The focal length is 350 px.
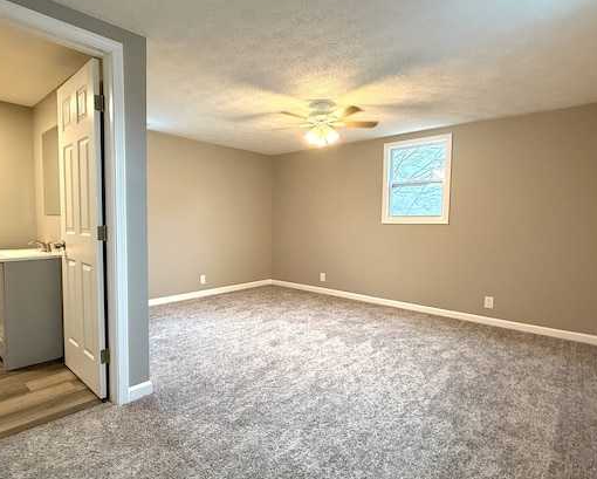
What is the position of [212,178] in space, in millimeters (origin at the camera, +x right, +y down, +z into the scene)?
(-1388, -967, 5510)

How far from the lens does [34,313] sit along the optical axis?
2.71 meters

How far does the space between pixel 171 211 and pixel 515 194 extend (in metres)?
4.37

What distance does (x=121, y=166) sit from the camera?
213 centimetres

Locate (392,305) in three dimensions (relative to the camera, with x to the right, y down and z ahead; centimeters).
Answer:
(132, 94, 513)

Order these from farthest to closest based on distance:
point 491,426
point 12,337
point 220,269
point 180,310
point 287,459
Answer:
1. point 220,269
2. point 180,310
3. point 12,337
4. point 491,426
5. point 287,459

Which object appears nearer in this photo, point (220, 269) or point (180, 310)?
point (180, 310)

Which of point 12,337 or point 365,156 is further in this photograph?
point 365,156

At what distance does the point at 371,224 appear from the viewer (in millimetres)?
5309

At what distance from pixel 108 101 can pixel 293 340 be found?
104 inches

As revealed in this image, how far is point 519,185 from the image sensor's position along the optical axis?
4148mm

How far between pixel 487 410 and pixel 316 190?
4127 mm

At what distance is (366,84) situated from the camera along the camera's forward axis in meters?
3.13

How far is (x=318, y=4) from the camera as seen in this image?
6.36ft

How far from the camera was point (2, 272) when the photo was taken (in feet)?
8.43

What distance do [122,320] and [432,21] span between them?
2.64 meters

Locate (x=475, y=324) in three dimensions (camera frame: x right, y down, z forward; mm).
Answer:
(2091, 1022, 4348)

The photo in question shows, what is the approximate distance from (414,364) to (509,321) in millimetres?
1847

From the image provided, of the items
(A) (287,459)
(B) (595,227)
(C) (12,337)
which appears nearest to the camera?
(A) (287,459)

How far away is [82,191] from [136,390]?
1415 mm

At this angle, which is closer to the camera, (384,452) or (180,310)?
(384,452)

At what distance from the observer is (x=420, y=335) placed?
3.87 meters

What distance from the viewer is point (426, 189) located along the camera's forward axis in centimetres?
483
